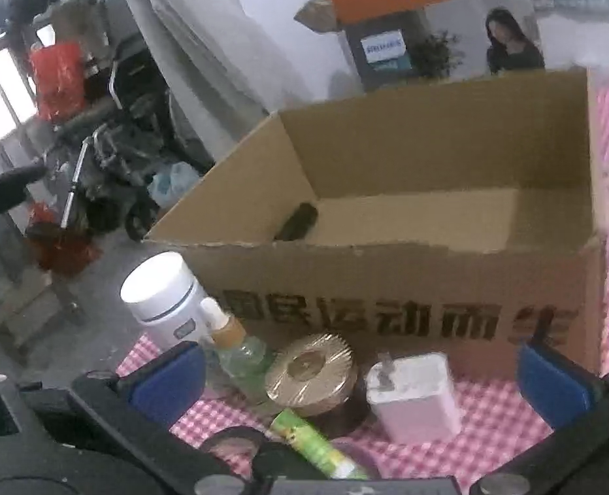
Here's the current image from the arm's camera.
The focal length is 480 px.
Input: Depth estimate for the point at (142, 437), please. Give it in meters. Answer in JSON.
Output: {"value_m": 0.07}
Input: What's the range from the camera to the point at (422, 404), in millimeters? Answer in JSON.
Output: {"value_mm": 239}
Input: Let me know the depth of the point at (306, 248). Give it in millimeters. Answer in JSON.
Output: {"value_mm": 266}
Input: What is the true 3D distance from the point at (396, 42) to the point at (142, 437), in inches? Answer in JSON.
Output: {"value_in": 43}
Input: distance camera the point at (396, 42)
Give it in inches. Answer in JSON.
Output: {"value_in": 40}
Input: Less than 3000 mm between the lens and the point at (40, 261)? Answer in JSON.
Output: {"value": true}
